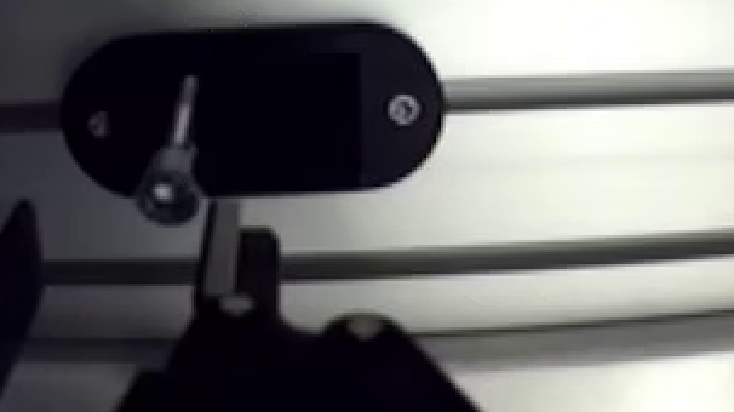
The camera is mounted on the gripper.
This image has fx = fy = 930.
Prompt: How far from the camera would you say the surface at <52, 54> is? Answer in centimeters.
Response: Approximately 24.7 centimeters.

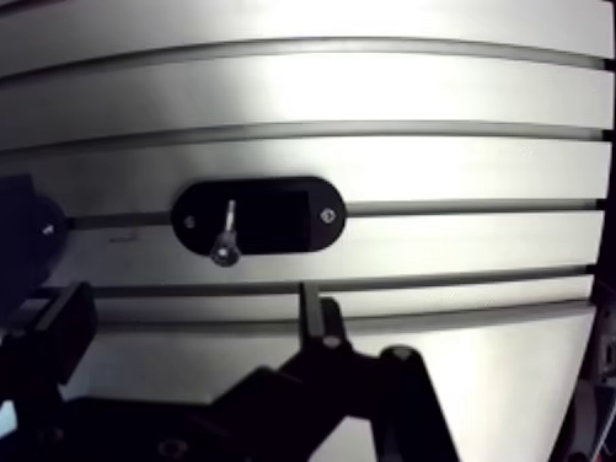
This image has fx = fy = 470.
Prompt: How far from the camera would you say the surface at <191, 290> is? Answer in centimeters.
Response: Approximately 30.6 centimeters.

